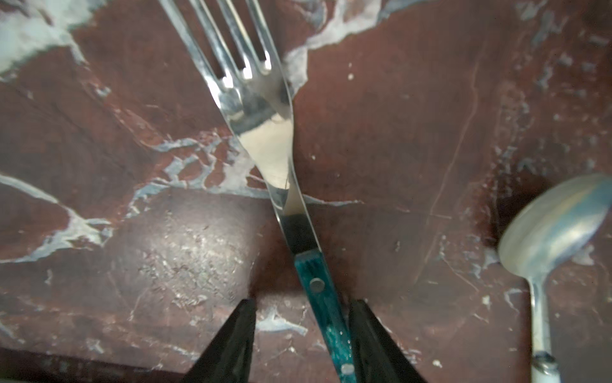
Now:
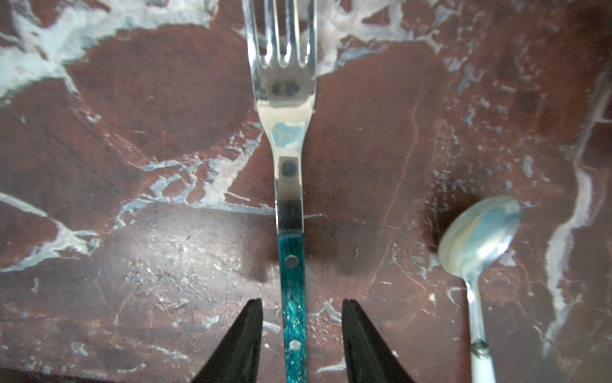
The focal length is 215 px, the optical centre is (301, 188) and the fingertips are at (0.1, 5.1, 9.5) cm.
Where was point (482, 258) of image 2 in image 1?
[553, 255]
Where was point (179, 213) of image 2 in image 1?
[196, 200]
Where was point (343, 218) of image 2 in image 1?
[383, 206]
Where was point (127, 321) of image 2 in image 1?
[143, 318]
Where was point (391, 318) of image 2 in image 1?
[436, 323]
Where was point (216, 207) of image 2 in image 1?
[237, 192]
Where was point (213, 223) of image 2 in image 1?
[234, 211]
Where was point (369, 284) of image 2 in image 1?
[411, 283]
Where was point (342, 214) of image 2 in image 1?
[382, 201]
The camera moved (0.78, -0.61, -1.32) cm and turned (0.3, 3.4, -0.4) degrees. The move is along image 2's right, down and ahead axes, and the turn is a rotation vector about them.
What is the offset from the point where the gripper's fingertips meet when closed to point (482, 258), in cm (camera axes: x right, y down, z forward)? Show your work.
Same point in image 1: (553, 255)
Lens distortion: small
With the camera's turn undone = (553, 255) rotated by (-0.3, -3.4, 0.4) degrees = (525, 254)
Disparity in x = 525 - 482 = 43 px
Pixels from centre = 525 - 301 = 224 px
Depth = (focal length * move right - pixels from centre * move ahead) / disparity = (215 * 0.78 - 224 * (-1.32)) / 43 = (167.7 - (-295.68)) / 43 = 463.38 / 43 = 10.8 cm
Right of the camera ≈ 9.2 cm
Down from the camera ≈ 3.3 cm
From the fingertips = (right, down, depth) - fingertips = (9.2, 3.3, 10.8) - (0.1, 5.1, 9.5) = (9.1, -1.8, 1.3) cm
Would closing now pinch that exact spot? no
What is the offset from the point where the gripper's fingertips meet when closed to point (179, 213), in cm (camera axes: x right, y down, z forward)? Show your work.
Same point in image 1: (196, 200)
Lens distortion: small
With the camera's turn undone = (196, 200) rotated by (-0.3, -3.4, 0.4) degrees = (180, 201)
Disparity in y = 201 - 213 = -12 px
Pixels from centre = 201 - 188 = 13 px
Depth = (focal length * move down - pixels from centre * move ahead) / disparity = (215 * (-0.61) - 13 * (-1.32)) / (-12) = (-131.15 - (-17.16)) / (-12) = -113.99 / (-12) = 9.5 cm
Right of the camera = (x - centre x) * depth / focal length = (179 - 301) * 9.5 / 215 = -5.4 cm
Down from the camera = (y - centre y) * depth / focal length = (213 - 188) * 9.5 / 215 = 1.1 cm
From the fingertips = (right, down, depth) - fingertips = (-5.4, 1.1, 9.5) - (0.1, 5.1, 9.5) = (-5.5, -4.0, 0.0) cm
Would closing now pinch that exact spot? no
